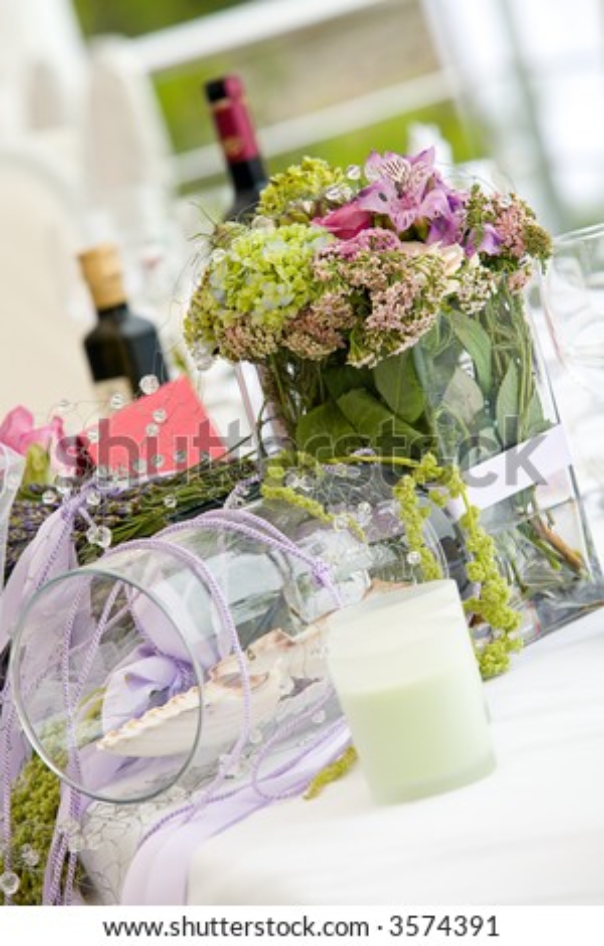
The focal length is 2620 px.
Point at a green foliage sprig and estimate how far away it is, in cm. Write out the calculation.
Pixel: (429, 564)
Edge pixels: (282, 455), (520, 641)
Span in pixels = √((520 − 282)² + (641 − 455)²) = 302 px
Physical span ≈ 15.2 cm
Distance = focal length × physical span ÷ span in pixels = 2620 × 15.2 ÷ 302 = 131.9 cm
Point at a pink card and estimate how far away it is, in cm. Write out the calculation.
Pixel: (156, 433)
Edge pixels: (87, 449), (210, 421)
Span in pixels = √((210 − 87)² + (449 − 421)²) = 126 px
Physical span ≈ 7.1 cm
Distance = focal length × physical span ÷ span in pixels = 2620 × 7.1 ÷ 126 = 147.6 cm
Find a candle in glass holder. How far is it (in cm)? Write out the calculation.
Pixel: (411, 691)
Edge pixels: (391, 592), (433, 794)
Span in pixels = √((433 − 391)² + (794 − 592)²) = 206 px
Physical span ≈ 9.3 cm
Distance = focal length × physical span ÷ span in pixels = 2620 × 9.3 ÷ 206 = 118.3 cm
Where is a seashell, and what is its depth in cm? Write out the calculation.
Pixel: (226, 695)
Edge pixels: (105, 751), (403, 586)
Span in pixels = √((403 − 105)² + (751 − 586)²) = 341 px
Physical span ≈ 16.0 cm
Distance = focal length × physical span ÷ span in pixels = 2620 × 16.0 ÷ 341 = 122.9 cm
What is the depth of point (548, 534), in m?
1.375
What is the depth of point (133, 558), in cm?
123.9
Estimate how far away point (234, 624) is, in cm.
122.3
